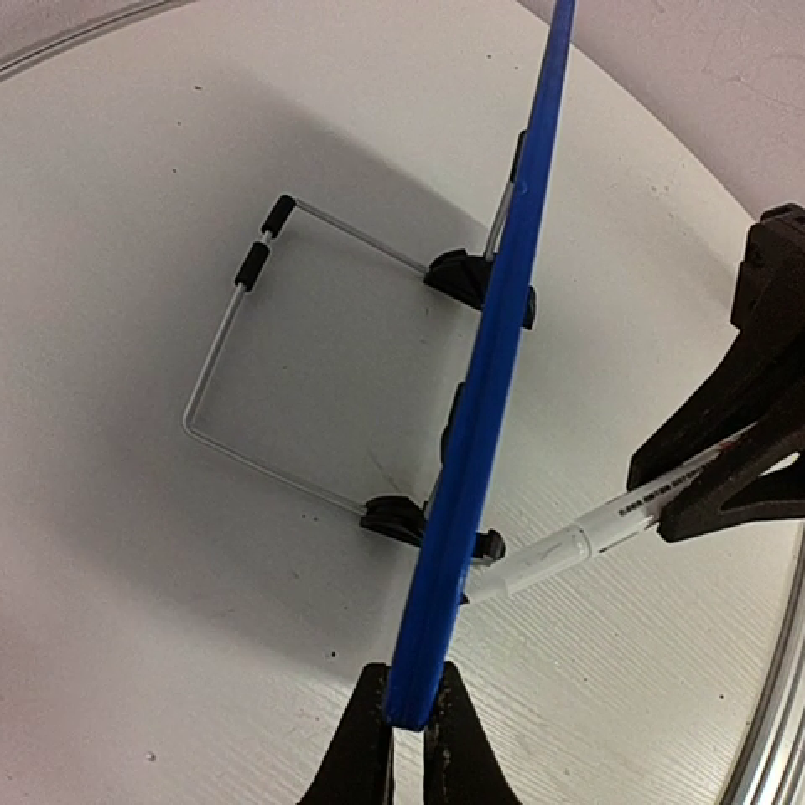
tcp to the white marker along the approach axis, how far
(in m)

0.038 m

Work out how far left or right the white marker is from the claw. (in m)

Right: 0.044 m

